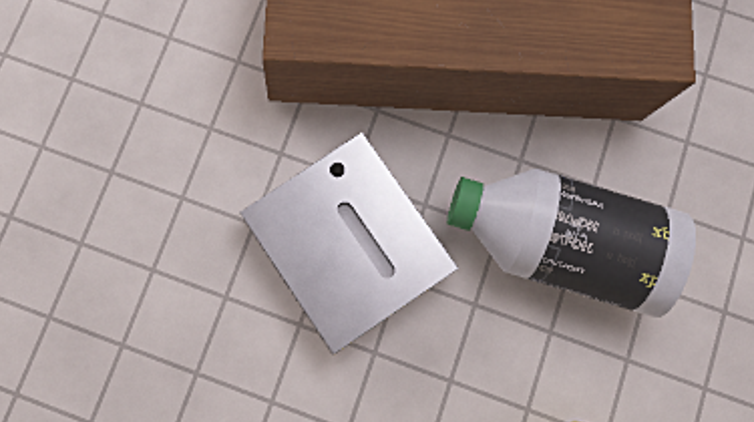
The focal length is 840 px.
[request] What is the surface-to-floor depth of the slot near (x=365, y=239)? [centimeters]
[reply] 1 cm
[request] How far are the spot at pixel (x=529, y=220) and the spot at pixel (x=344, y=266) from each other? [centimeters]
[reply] 11 cm
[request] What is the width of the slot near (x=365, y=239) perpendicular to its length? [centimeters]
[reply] 1 cm
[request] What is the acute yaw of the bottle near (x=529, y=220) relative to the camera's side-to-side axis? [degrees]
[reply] 16°
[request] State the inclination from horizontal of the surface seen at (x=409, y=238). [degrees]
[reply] 0°
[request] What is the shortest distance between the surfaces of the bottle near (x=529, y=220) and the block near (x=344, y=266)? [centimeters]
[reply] 1 cm
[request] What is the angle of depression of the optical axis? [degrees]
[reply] 79°
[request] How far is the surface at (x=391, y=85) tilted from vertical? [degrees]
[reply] 0°
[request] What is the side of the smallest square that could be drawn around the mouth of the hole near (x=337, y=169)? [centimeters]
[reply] 1 cm
